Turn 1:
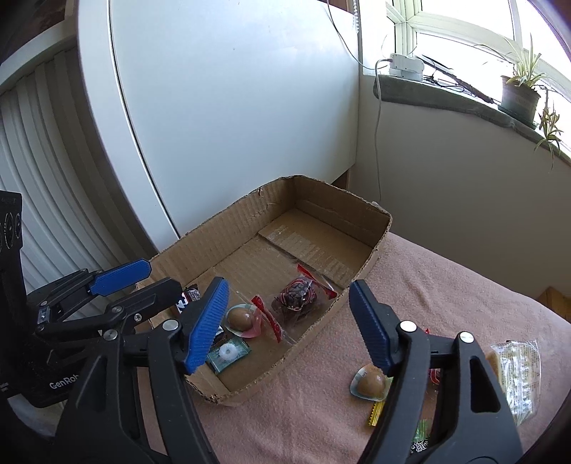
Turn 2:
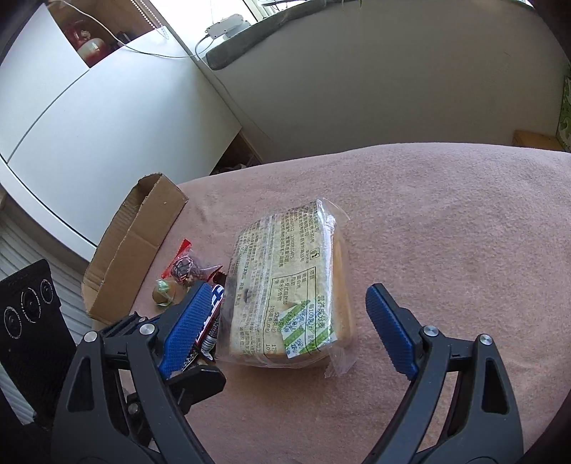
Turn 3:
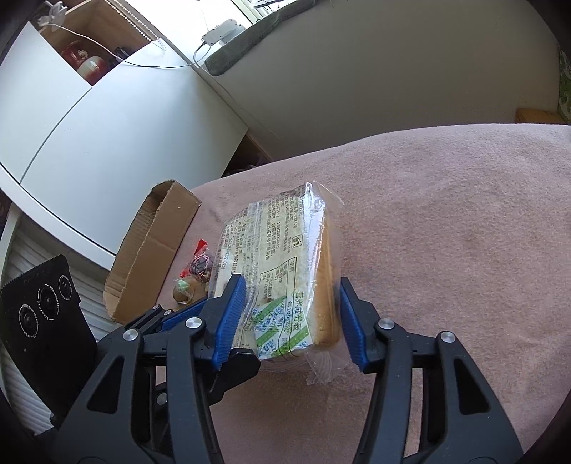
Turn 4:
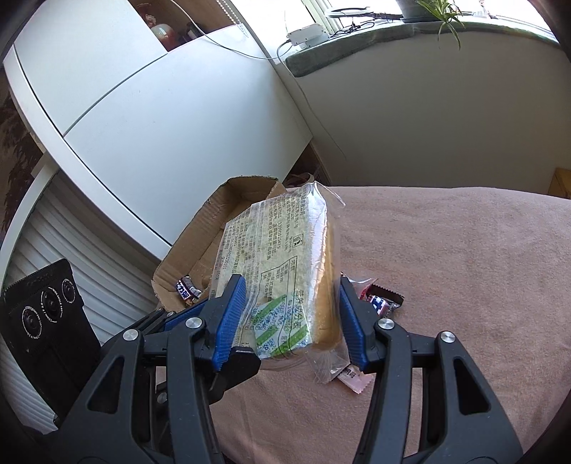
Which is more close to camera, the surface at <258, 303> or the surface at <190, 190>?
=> the surface at <258, 303>
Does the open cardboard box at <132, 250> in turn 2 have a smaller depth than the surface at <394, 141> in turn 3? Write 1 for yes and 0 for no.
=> 0
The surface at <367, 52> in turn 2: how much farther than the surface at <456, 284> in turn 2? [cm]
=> 28.2 centimeters
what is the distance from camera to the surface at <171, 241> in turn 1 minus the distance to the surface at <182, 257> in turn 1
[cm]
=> 5.0 centimeters
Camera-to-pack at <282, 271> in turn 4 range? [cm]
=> 11.0 centimeters
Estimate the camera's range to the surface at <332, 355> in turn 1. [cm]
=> 18.4 centimeters
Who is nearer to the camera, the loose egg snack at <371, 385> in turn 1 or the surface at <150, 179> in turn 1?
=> the loose egg snack at <371, 385> in turn 1
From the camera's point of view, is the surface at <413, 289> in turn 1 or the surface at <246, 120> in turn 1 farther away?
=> the surface at <246, 120> in turn 1
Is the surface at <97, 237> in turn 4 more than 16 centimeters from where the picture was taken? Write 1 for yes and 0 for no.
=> 1
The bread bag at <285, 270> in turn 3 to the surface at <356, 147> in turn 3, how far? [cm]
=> 17.1 centimeters
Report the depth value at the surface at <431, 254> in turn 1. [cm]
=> 25.9 centimeters
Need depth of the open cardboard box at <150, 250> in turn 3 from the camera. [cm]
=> 28.5 centimeters
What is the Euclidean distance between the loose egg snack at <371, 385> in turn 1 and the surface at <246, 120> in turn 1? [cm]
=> 37.9 centimeters
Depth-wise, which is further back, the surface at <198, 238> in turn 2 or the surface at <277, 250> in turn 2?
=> the surface at <198, 238> in turn 2
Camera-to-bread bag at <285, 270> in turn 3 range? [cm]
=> 10.9 centimeters
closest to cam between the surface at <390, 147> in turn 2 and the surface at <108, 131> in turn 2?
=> the surface at <390, 147> in turn 2
